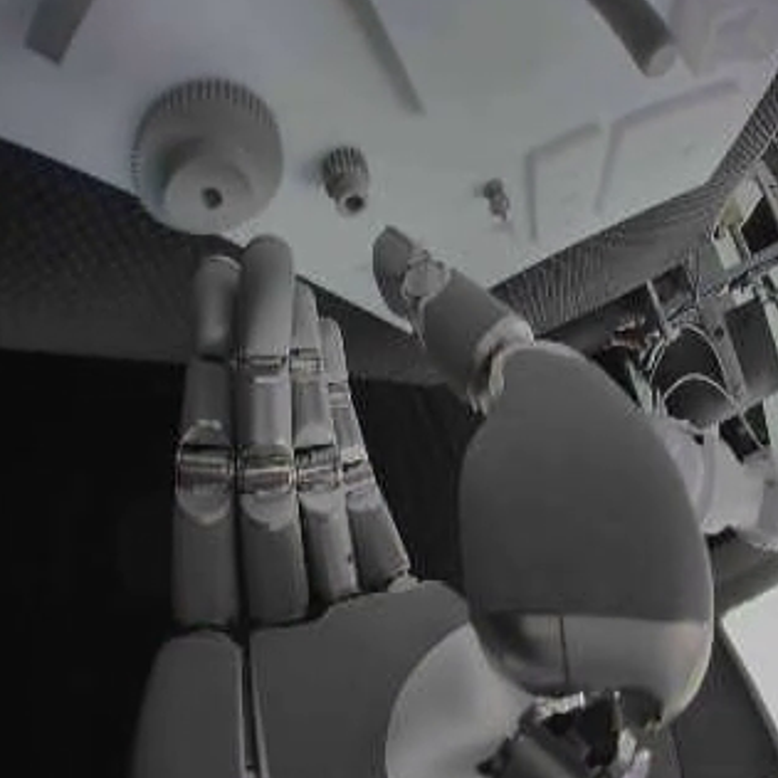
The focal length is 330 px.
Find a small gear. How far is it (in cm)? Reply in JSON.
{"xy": [347, 179], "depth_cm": 13.4}
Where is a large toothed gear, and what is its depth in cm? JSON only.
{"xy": [208, 161], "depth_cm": 9.2}
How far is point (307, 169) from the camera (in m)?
0.137
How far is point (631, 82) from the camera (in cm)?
13.0
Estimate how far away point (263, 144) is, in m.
0.105
